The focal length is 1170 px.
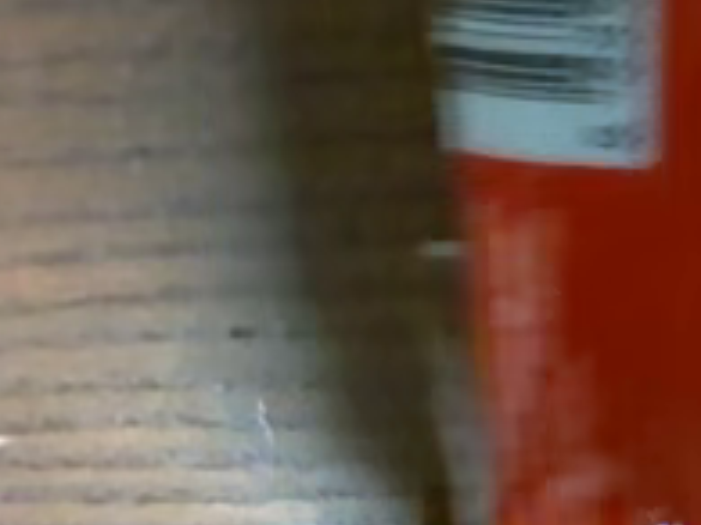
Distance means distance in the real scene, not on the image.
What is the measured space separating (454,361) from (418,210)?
0.013 m

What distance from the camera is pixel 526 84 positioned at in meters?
0.075

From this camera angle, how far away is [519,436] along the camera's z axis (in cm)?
8.6

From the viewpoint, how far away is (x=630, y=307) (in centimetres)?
7.8

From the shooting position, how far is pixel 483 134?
78 millimetres

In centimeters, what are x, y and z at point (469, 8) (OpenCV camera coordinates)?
(0.8, -1.6, 7.5)

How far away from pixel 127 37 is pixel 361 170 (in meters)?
0.018

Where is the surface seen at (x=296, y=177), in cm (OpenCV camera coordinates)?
(-0.3, -0.6, 8.9)

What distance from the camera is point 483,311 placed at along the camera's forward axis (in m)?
0.085

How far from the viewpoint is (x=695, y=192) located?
73 millimetres

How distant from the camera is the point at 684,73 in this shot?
0.229 feet

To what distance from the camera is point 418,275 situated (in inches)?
3.51

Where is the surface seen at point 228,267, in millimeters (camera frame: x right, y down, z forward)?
(-9, 0, 94)

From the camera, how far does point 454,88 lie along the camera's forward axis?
0.078m
